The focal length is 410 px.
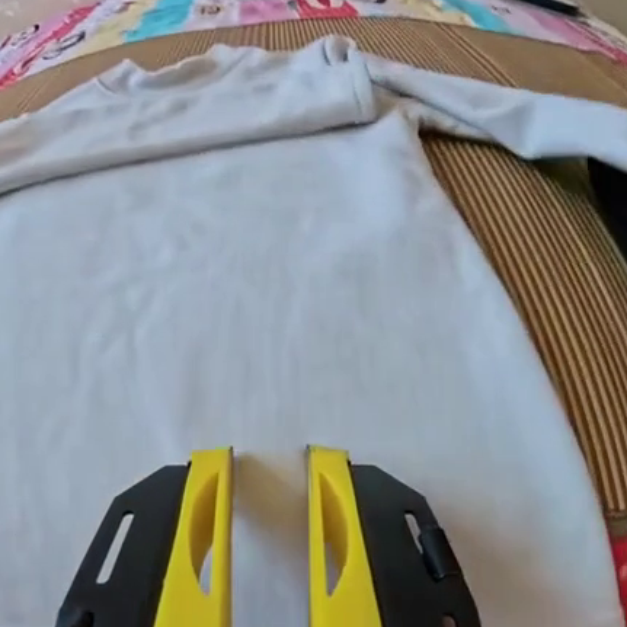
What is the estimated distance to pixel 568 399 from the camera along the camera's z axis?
0.21 metres

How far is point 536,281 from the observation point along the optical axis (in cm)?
27.2

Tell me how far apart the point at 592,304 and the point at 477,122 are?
21.4 cm

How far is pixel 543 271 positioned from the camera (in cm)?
27.9

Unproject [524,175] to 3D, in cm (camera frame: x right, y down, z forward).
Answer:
(19.2, -13.9, 36.0)

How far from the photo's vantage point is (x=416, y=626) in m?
0.06

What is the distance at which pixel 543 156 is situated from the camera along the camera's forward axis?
14.57 inches

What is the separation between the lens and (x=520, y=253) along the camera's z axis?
0.29 m

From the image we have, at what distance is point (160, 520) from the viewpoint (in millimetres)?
81

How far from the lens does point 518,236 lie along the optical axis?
0.30 meters

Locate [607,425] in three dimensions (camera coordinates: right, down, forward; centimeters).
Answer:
(17.5, 5.0, 20.4)

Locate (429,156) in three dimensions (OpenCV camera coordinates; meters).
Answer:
(0.103, -0.144, 0.362)

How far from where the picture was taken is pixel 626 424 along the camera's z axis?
0.676 ft

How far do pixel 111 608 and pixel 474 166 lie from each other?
404mm
